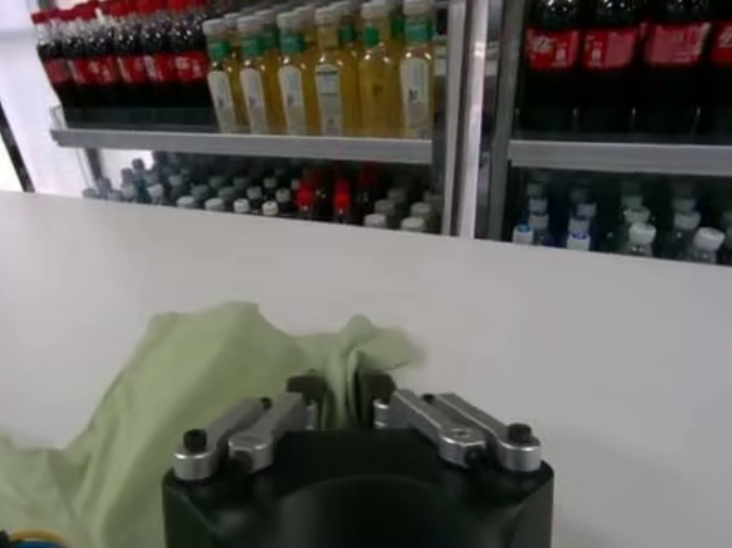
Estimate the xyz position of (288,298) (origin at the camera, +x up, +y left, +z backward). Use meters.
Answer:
(-0.015, 0.047, -0.291)

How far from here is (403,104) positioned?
767 mm

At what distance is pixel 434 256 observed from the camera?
321mm

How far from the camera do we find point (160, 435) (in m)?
0.21

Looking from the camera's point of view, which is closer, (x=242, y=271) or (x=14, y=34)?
(x=242, y=271)

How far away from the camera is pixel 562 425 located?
0.662 ft

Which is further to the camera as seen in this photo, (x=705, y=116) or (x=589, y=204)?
(x=589, y=204)

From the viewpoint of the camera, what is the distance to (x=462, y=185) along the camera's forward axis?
2.238 ft

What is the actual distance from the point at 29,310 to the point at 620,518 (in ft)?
1.09

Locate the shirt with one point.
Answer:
(219, 358)

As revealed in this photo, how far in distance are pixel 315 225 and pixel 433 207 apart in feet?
1.84

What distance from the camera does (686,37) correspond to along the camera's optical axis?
2.023ft

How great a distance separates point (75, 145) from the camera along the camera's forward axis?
105.1 cm

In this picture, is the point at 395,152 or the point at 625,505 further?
the point at 395,152

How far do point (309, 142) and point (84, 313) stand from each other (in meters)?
0.60

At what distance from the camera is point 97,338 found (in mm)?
268

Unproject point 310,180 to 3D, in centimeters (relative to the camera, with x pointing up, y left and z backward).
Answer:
(18.3, 11.0, -95.5)

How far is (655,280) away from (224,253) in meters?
0.27
